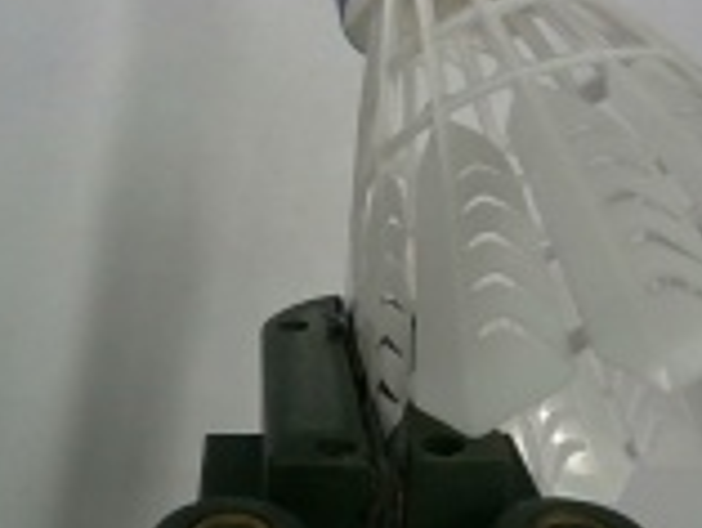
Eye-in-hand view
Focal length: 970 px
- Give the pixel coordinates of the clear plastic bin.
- I can't tell, because I don't see any clear plastic bin.
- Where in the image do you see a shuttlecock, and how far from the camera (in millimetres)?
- 556,194, 87 millimeters
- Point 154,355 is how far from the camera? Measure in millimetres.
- 228 millimeters
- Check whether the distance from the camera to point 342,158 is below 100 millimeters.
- no
